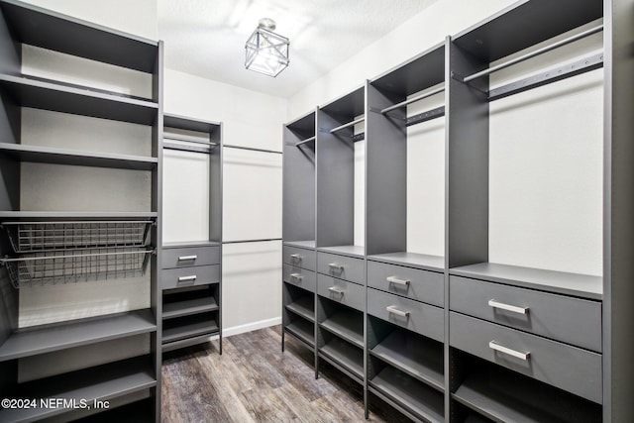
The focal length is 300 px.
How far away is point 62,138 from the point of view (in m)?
1.58

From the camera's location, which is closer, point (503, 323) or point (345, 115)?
point (503, 323)

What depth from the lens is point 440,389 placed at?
4.89 feet

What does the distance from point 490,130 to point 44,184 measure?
7.88 ft

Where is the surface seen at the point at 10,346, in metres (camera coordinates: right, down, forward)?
(-1.33, 0.58, 1.31)

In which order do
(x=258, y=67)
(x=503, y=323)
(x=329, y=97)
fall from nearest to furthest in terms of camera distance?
(x=503, y=323) < (x=258, y=67) < (x=329, y=97)

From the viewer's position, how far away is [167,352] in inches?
108

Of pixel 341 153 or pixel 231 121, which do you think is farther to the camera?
pixel 231 121

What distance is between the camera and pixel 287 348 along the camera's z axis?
9.32 ft

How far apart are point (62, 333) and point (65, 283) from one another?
256 mm

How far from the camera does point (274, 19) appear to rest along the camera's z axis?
85.6 inches

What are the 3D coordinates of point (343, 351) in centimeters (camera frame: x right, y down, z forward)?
(20, 104, 226)

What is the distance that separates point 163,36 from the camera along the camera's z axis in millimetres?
2387

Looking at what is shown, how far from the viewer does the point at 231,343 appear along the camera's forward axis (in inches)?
117

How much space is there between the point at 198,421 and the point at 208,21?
268 cm

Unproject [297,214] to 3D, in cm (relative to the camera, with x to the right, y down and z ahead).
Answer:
(-18, 3, 287)

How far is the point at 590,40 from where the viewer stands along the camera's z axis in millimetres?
1358

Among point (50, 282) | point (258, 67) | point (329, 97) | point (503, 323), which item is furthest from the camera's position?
point (329, 97)

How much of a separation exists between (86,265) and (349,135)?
2.02 metres

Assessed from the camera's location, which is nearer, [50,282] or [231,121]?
[50,282]

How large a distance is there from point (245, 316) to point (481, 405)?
95.5 inches

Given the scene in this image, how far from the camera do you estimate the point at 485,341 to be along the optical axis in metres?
1.30

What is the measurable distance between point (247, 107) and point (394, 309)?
2.63 meters
